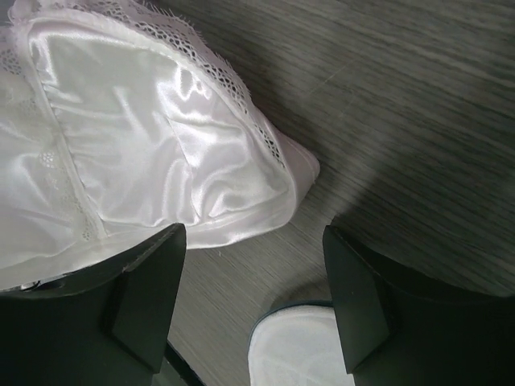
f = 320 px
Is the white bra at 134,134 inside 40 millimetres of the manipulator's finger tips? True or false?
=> false
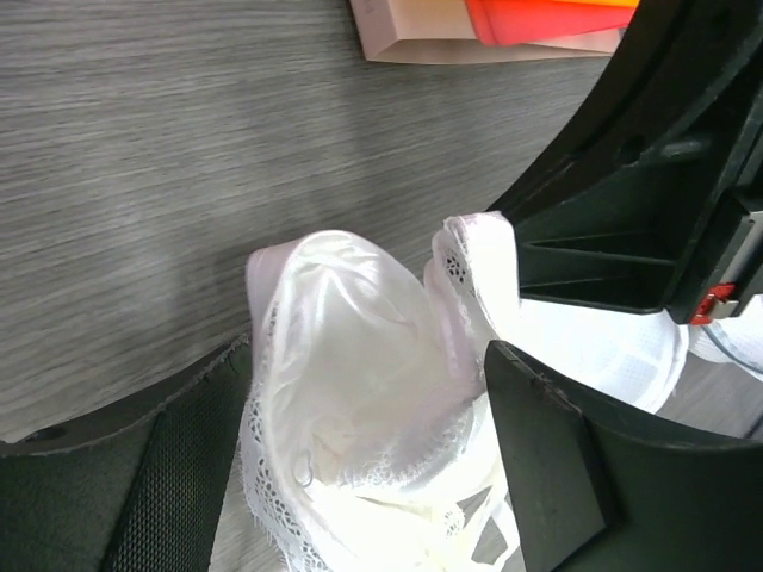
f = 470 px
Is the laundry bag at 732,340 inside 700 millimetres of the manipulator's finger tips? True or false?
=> true
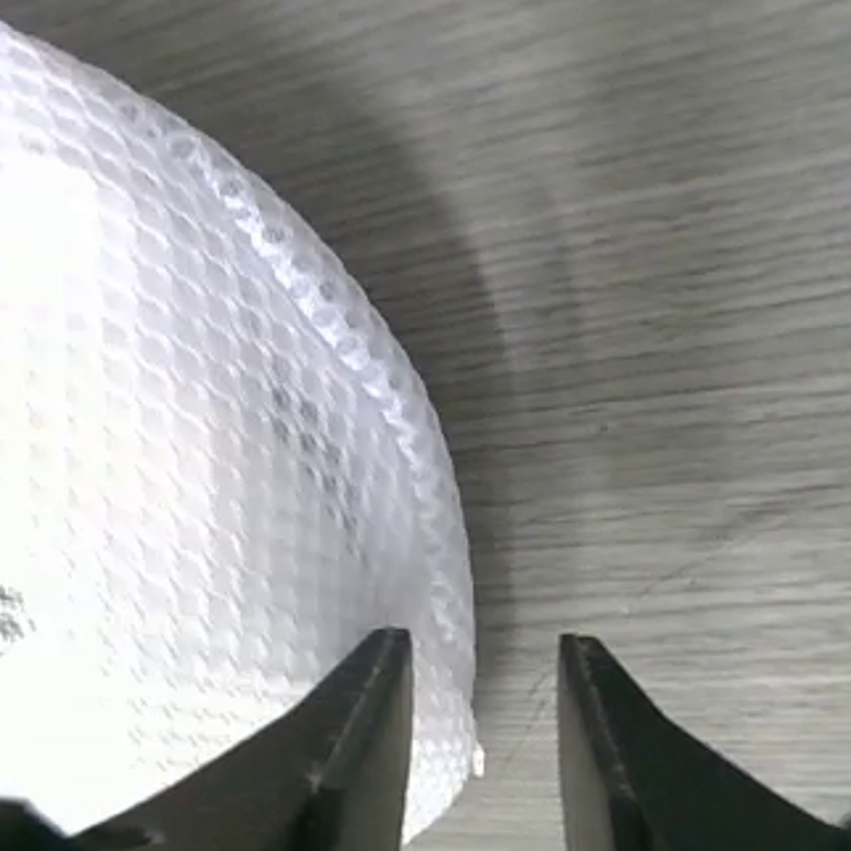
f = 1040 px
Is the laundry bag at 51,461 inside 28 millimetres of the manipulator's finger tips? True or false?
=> false
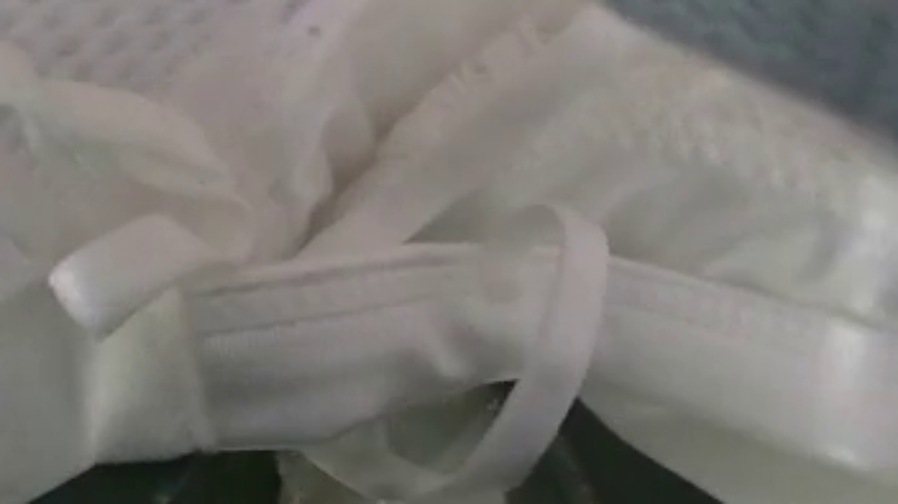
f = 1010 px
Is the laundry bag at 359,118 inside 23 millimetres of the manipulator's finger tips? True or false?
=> false
